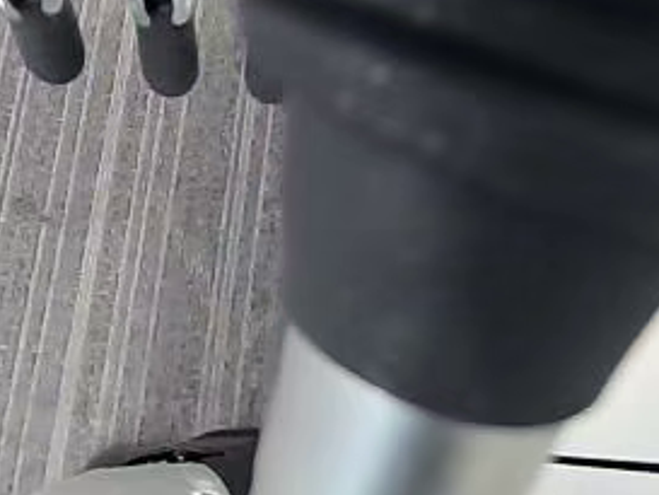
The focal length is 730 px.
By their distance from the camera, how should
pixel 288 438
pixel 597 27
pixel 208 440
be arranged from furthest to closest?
pixel 208 440, pixel 288 438, pixel 597 27

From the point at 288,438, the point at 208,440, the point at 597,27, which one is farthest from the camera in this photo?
the point at 208,440

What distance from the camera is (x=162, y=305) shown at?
61.9 centimetres

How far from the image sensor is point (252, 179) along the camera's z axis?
2.122 feet

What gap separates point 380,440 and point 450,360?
0.012 meters

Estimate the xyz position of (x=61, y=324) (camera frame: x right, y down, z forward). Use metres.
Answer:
(-0.224, 0.063, 0.604)

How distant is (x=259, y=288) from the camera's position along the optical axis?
0.634 metres

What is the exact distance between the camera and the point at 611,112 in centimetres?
5.3

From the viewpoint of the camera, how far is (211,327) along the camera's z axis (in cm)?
62.3

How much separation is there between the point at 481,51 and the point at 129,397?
0.595 metres

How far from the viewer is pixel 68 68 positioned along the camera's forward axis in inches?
7.57

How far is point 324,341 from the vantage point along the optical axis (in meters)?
0.070

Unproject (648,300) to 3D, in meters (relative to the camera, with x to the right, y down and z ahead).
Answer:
(0.027, 0.004, 0.065)

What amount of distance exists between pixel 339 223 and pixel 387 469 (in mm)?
25

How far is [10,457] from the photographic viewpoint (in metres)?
0.584

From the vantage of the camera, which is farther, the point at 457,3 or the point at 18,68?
the point at 18,68

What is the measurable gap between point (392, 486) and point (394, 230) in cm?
2.6

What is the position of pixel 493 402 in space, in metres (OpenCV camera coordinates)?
(0.014, 0.013, 0.066)

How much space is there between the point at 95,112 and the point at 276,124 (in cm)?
16.5

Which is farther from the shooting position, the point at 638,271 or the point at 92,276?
the point at 92,276

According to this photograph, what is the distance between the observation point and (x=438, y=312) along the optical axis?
63mm

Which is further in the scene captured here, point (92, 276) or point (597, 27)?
point (92, 276)

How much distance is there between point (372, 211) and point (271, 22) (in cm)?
1.8
